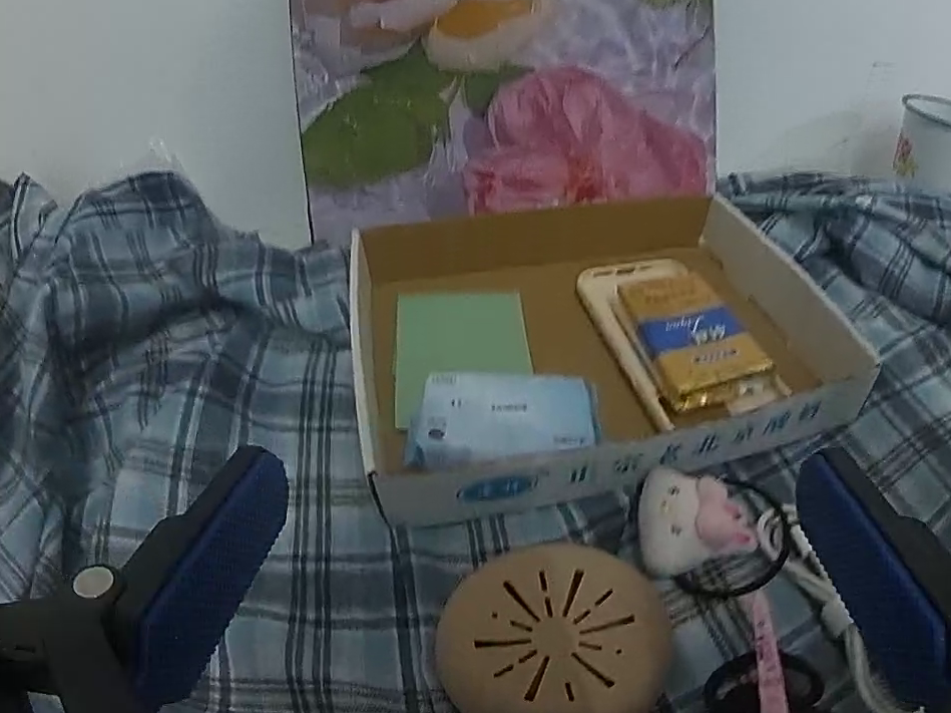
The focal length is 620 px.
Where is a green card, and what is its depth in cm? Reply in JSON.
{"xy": [445, 331], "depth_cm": 32.2}
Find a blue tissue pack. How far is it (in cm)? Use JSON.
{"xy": [473, 417], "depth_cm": 24.9}
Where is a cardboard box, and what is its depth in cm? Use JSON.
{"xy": [534, 254], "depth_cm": 38.7}
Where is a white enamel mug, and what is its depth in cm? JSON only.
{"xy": [946, 140], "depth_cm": 44.0}
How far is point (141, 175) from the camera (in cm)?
35.1
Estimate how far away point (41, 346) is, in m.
0.229
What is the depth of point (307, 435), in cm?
27.5
